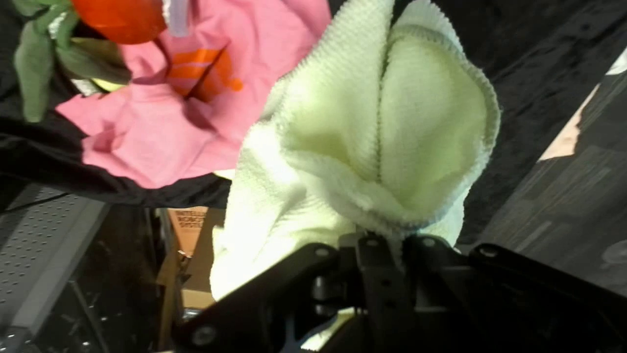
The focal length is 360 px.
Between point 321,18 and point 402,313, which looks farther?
point 321,18

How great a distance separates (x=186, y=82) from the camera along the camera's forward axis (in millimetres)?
334

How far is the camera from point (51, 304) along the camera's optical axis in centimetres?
97.3

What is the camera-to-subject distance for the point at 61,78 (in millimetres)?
366

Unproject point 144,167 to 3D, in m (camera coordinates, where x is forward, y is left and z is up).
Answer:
(0.376, 0.177, 0.012)

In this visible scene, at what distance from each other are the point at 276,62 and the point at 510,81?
22.9 cm

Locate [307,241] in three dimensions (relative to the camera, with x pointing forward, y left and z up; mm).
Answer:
(141, 3, -25)

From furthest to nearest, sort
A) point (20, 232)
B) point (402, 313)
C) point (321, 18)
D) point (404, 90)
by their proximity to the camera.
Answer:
point (20, 232)
point (321, 18)
point (404, 90)
point (402, 313)

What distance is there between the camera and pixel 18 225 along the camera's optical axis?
3.537 feet

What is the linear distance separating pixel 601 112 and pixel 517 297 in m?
1.449

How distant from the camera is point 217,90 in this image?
0.339 meters

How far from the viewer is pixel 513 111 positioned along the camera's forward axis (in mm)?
377

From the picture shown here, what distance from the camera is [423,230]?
13.7cm

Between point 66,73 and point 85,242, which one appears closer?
point 66,73

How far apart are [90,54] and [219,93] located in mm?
118

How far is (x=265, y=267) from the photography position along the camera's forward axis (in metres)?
0.150

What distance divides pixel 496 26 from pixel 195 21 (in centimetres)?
26.1

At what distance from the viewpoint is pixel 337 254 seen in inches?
4.80

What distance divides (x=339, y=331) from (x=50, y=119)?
1.470 ft

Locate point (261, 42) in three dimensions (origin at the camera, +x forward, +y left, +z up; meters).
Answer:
(0.309, 0.045, 0.117)

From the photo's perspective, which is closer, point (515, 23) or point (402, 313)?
point (402, 313)

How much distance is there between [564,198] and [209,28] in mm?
1698

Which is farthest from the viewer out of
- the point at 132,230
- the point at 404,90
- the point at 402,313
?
the point at 132,230
